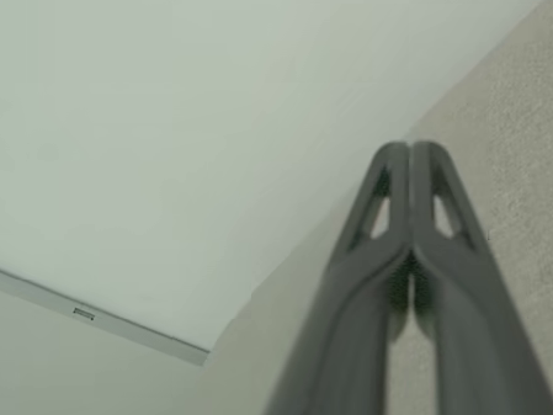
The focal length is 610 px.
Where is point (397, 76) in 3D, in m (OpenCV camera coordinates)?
(0.137, -0.152, 0.679)

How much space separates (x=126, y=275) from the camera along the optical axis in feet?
3.636

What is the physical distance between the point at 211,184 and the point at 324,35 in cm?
30.9

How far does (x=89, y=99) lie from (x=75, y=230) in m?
0.290

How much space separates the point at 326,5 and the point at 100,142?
0.402 m

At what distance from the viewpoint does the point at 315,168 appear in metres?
0.819

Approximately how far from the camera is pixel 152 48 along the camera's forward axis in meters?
0.744

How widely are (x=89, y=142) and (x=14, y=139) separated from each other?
0.383 feet

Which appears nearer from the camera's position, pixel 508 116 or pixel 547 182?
pixel 547 182

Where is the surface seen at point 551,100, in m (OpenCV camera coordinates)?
(0.156, -0.060, 0.319)

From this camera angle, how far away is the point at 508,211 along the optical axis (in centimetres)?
30.9

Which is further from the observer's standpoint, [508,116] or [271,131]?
[271,131]

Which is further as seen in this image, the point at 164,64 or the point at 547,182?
the point at 164,64

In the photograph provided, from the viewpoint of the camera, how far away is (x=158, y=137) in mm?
851

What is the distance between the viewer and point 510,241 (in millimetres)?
295

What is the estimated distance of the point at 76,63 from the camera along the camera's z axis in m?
0.794

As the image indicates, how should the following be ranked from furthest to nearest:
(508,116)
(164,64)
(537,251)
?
(164,64) > (508,116) > (537,251)

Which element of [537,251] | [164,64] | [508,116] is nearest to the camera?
[537,251]

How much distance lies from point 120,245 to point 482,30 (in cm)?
68.9

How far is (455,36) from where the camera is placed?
620 mm

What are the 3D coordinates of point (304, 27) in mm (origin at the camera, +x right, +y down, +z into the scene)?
(29, -202, 666)

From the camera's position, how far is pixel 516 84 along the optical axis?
37.0cm

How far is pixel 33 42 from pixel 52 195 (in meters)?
0.280
